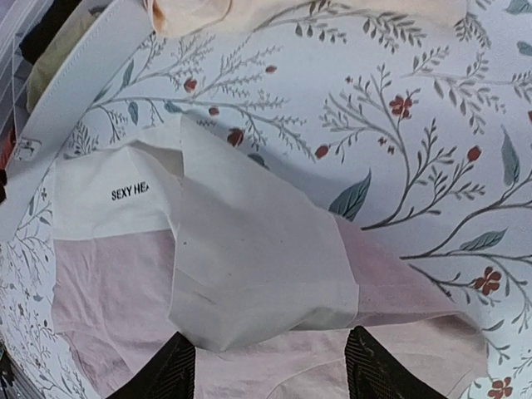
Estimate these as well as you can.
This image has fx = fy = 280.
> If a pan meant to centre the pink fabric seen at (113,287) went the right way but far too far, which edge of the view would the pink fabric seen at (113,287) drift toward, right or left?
Right
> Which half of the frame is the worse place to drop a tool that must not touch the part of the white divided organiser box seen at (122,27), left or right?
Left
